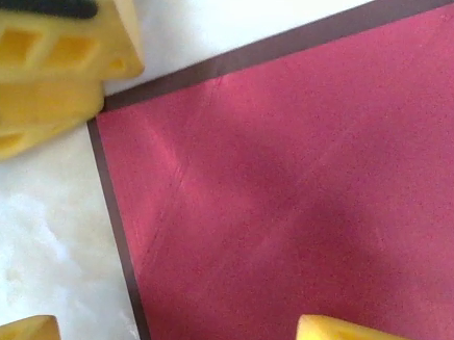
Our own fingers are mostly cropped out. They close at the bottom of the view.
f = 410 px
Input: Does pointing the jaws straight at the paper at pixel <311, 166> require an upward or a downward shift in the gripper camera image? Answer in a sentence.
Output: In the camera picture, the jaws need to travel toward the paper at pixel <311, 166> by going up.
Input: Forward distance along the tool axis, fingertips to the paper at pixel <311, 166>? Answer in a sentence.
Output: The remaining forward travel before the fingers are even with the paper at pixel <311, 166> is 1 inch.
